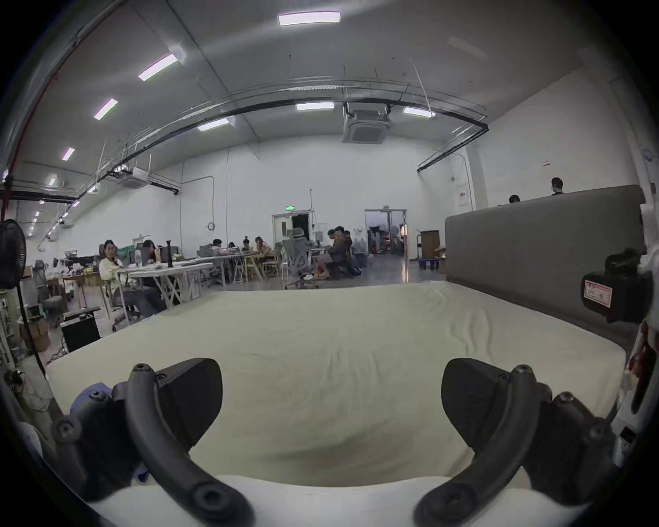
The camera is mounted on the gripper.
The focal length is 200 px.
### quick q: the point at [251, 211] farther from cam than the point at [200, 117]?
yes

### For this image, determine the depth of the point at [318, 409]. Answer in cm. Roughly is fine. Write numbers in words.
thirty-two centimetres

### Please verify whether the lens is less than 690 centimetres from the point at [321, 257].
yes

